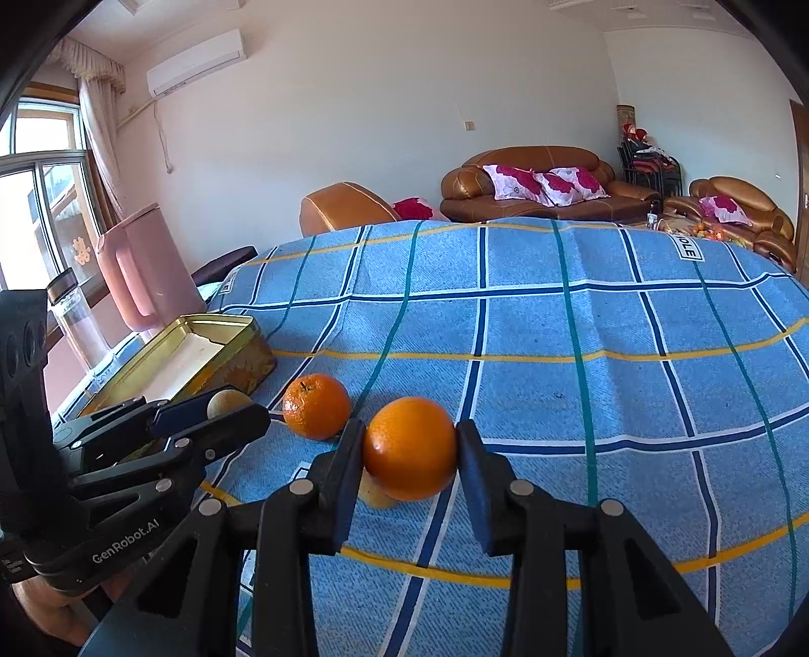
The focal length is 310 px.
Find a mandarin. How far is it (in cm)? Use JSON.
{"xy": [316, 406], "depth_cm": 18.3}
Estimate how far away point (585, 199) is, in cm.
204.1
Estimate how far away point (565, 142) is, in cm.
247.8
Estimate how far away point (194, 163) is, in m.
1.633
